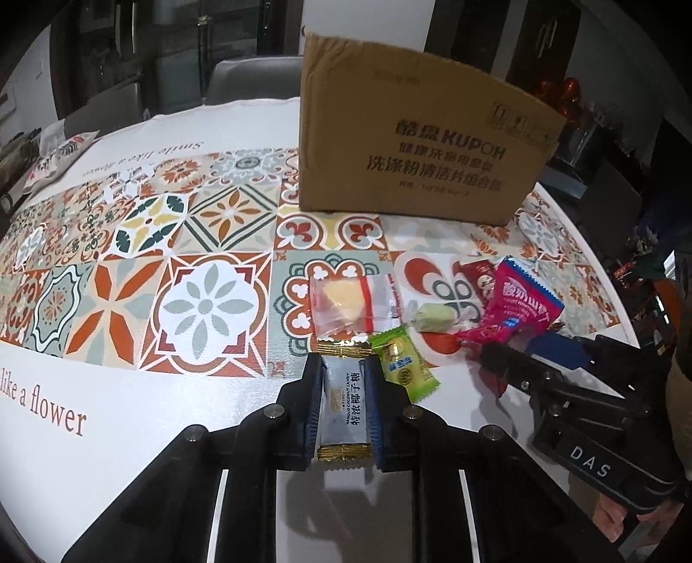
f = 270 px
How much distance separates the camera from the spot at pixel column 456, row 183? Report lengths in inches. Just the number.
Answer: 8.1
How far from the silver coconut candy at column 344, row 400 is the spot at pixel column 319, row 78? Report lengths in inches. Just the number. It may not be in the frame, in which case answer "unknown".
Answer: 7.3
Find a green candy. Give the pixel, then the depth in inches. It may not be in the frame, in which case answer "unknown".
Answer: column 404, row 364, 5.6in
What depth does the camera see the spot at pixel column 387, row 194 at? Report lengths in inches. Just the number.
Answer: 8.5
